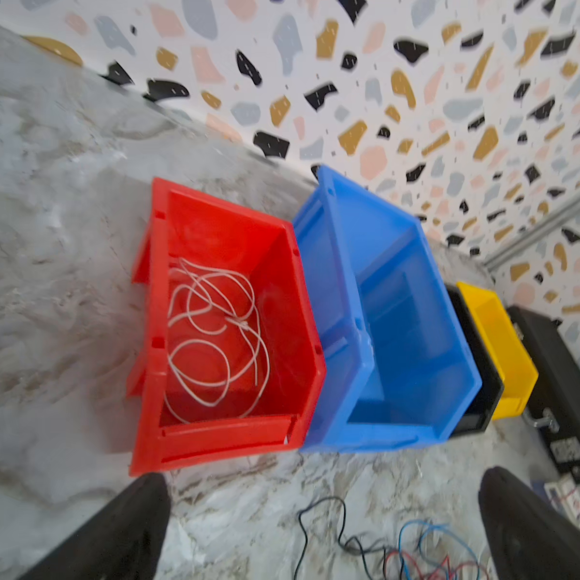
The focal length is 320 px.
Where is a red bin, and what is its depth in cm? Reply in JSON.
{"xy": [204, 230], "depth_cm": 27.6}
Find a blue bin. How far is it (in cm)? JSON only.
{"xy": [401, 387], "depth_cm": 36.5}
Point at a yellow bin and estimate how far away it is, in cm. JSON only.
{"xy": [510, 357], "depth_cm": 50.2}
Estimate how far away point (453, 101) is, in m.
0.490
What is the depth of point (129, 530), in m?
0.076
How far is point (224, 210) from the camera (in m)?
0.264
